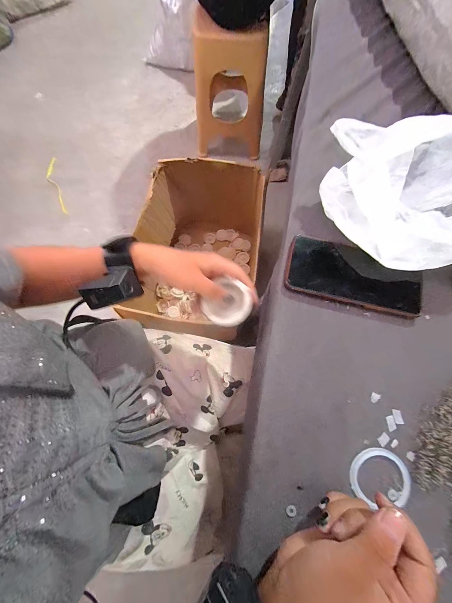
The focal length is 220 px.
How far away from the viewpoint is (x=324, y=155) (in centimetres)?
32.5

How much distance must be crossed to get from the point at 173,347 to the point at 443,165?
0.44 metres

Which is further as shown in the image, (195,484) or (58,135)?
(58,135)

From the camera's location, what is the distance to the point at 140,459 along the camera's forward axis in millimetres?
267

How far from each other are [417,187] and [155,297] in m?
0.87

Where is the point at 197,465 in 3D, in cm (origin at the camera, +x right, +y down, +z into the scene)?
(-4.8, 27.9, 37.0)

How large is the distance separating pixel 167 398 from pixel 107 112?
168.2cm

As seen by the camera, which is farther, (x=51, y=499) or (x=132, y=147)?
(x=132, y=147)

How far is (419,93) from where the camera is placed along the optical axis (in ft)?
1.20

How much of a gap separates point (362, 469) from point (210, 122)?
4.761ft

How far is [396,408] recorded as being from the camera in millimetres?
239

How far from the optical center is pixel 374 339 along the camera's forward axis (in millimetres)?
260

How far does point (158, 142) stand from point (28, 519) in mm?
1503

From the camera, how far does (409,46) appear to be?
14.25 inches

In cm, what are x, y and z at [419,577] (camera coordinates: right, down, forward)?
(12.6, 18.0, 14.1)

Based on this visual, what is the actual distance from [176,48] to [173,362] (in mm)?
1780

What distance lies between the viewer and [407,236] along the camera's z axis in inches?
10.34

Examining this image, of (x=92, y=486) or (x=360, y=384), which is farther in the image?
(x=360, y=384)

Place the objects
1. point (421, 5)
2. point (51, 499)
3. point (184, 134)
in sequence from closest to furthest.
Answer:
point (51, 499)
point (421, 5)
point (184, 134)

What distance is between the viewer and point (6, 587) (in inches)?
5.18

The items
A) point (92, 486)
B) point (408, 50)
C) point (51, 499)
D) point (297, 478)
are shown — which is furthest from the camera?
point (408, 50)

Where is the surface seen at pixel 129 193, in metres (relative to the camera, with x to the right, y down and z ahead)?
(-0.538, -0.603, 1.208)

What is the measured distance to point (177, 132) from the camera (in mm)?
1216
